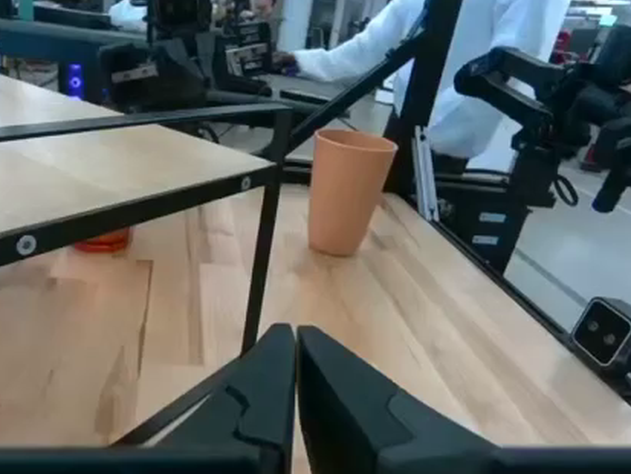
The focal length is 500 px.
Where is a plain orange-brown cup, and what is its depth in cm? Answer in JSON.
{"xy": [353, 153], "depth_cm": 49.7}
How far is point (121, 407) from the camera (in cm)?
30.9
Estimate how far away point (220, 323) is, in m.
0.40
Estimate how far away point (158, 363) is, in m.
0.35
